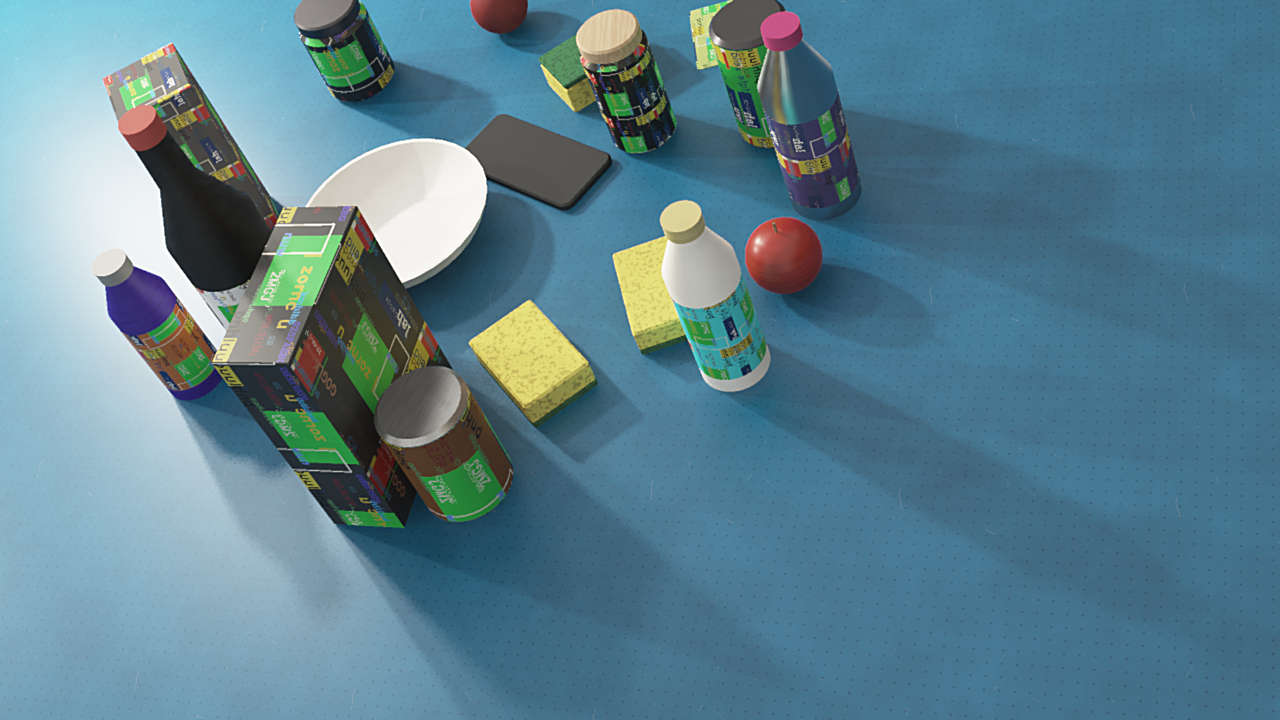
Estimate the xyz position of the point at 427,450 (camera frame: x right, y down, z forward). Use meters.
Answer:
(-0.155, 0.066, 1.213)

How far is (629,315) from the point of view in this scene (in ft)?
4.389

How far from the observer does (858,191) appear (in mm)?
1381

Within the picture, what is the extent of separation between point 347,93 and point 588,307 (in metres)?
0.408

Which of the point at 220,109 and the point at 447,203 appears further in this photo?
the point at 220,109

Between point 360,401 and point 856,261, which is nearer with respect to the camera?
point 360,401

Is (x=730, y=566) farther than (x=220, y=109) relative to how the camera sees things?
No

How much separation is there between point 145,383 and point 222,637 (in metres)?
0.302

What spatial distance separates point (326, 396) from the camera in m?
1.190

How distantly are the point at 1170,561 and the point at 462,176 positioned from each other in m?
0.716

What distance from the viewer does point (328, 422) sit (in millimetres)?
1196

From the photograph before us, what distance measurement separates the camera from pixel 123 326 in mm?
1381

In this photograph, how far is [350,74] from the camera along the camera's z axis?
1.618 meters

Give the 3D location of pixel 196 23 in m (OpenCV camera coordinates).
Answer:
(-0.483, -0.366, 1.815)

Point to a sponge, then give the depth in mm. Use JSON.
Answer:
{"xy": [533, 363], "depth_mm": 1332}

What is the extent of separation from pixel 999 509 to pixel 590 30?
0.547m

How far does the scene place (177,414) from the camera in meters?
1.449

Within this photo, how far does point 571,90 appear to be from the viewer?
5.019ft
